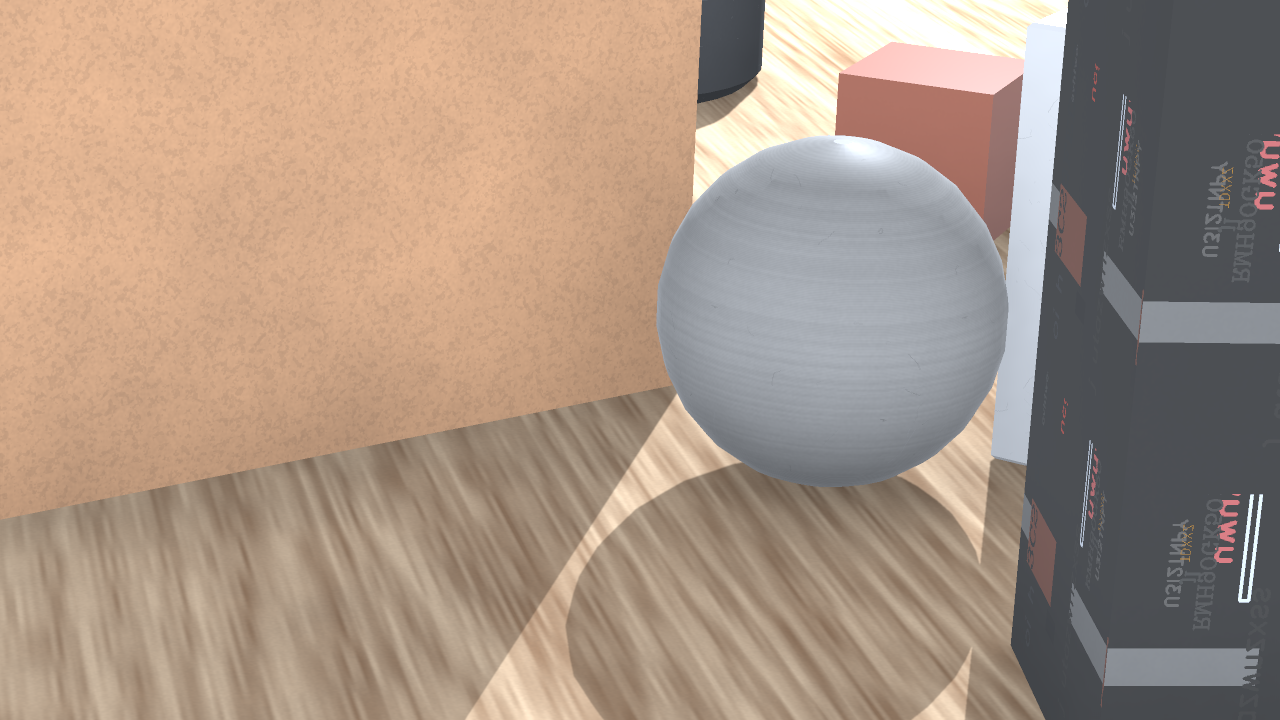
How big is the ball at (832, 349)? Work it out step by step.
Actual size: about 6.5 cm
Endpoints: (832, 135), (832, 486)
Size in the image = 486 - 135 = 351 px
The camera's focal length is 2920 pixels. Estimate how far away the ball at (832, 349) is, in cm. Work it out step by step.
Depth = focal length * actual size / size in the image = 2920 * 6.5 / 351 = 54.1 cm
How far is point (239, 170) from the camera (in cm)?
53.6
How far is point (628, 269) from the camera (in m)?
0.595
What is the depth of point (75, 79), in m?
0.512
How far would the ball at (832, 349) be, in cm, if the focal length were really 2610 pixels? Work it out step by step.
Depth = focal length * actual size / size in the image = 2610 * 6.5 / 351 = 48.3 cm
